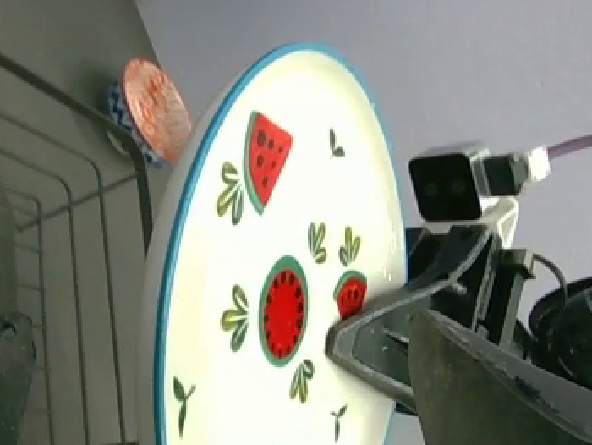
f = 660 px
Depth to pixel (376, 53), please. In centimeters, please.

78.6 cm.

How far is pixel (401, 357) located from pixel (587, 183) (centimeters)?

50.0 cm.

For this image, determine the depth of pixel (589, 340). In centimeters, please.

38.5 cm.

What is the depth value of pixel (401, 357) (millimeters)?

320 mm.

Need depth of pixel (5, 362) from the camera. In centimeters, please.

12.5 cm.

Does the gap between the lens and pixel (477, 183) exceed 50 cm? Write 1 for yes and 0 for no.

0

